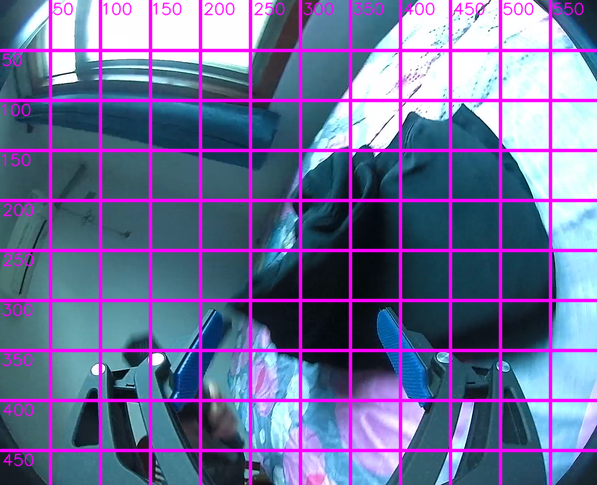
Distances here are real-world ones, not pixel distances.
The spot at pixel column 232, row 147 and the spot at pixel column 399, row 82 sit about 25.1 inches from each other.
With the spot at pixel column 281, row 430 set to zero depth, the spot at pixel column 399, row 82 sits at -1.9 inches.
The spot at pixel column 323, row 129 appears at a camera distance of 24.5 inches.
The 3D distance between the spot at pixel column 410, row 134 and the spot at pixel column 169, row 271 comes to 51.6 inches.
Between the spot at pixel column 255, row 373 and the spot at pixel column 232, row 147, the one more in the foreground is the spot at pixel column 255, row 373.
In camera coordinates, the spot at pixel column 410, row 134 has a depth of 7.4 inches.
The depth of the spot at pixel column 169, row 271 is 45.5 inches.
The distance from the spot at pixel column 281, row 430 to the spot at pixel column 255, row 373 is 10.9 inches.
